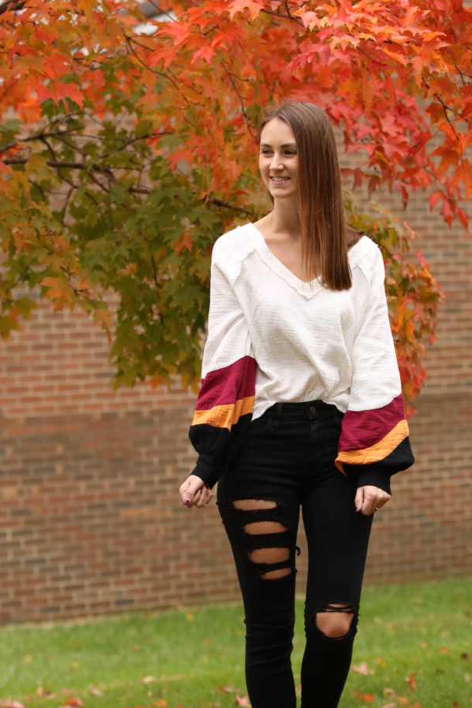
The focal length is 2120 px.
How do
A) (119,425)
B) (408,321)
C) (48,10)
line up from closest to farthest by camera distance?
(48,10)
(408,321)
(119,425)

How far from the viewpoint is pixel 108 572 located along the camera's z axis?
59.2ft

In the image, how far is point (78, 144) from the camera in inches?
441

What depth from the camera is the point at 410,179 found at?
30.0ft

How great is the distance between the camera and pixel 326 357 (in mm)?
6017

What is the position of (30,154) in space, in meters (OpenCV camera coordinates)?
(-0.92, -0.90, 9.52)

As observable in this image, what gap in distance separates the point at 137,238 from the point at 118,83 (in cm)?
106

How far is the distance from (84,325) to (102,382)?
1.70 feet

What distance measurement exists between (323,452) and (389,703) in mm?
5390

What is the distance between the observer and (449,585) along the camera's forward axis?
783 inches

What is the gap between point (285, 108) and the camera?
6153 millimetres

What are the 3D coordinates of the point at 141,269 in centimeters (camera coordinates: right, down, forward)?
(-43, -38, 951)

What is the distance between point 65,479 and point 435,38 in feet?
37.3

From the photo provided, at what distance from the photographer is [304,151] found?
240 inches

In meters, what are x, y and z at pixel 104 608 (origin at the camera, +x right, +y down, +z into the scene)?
(-1.12, 2.16, 17.98)

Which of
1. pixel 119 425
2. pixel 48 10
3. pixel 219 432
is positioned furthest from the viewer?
pixel 119 425

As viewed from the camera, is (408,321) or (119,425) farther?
(119,425)

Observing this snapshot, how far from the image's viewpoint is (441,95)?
7.37 meters

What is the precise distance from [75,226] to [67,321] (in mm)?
7976

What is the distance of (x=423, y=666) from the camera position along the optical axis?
42.8ft

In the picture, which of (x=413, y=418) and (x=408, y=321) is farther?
(x=413, y=418)

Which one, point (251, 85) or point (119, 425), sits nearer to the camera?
point (251, 85)

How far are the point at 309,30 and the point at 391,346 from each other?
117cm
